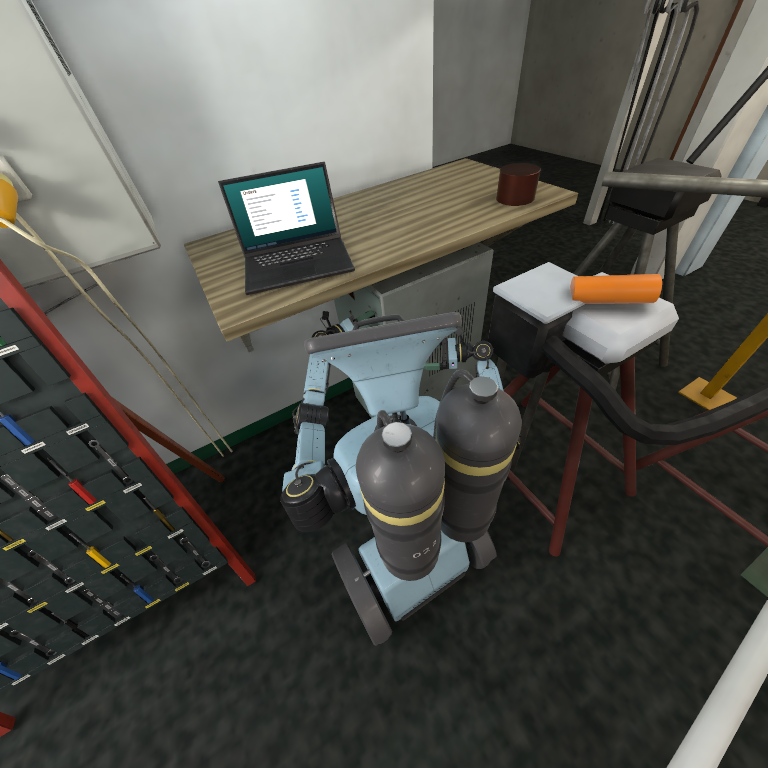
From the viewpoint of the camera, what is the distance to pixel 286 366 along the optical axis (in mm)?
1933

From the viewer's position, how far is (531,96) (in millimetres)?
5040

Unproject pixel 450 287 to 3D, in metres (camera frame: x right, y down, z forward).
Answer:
(0.251, -0.364, 1.332)

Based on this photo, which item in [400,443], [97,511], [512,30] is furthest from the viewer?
[512,30]

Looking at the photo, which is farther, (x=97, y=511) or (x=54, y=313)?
(x=54, y=313)

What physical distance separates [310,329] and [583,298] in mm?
1282

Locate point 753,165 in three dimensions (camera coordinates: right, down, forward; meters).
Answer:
(2.367, -1.400, 2.260)

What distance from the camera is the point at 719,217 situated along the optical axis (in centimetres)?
247.1

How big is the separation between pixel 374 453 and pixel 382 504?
0.075m

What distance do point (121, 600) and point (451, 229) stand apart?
5.773 ft

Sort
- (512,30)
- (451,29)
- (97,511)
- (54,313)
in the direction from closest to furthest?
(97,511)
(54,313)
(451,29)
(512,30)

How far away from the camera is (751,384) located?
204.1 cm

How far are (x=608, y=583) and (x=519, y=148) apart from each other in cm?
608.9

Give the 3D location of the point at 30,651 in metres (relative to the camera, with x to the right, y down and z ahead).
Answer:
(-1.189, 0.900, 1.187)

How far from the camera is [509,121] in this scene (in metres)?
5.411

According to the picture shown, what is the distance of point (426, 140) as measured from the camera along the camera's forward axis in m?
1.570

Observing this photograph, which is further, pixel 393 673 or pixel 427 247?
pixel 393 673

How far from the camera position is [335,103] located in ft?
4.299

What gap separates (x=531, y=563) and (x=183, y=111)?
2.102 m

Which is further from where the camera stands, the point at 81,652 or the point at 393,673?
the point at 81,652

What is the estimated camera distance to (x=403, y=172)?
1605 mm

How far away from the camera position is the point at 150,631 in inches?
57.83

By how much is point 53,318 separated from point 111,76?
2.642 ft
